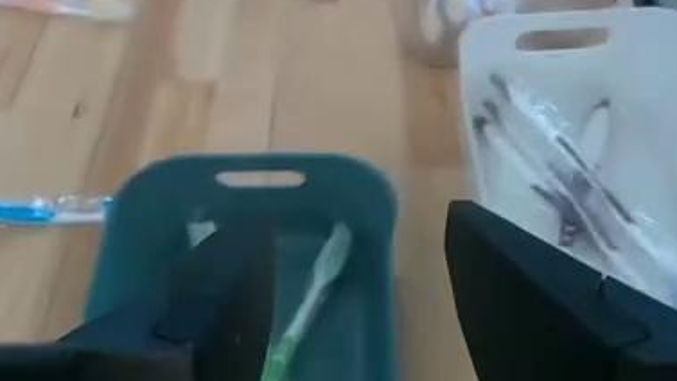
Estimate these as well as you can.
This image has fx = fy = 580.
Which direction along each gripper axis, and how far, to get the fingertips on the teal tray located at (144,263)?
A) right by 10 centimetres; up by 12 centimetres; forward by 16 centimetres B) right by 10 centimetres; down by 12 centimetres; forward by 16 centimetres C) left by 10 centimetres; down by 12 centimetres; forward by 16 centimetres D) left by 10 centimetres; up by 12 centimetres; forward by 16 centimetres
C) left by 10 centimetres; down by 12 centimetres; forward by 16 centimetres
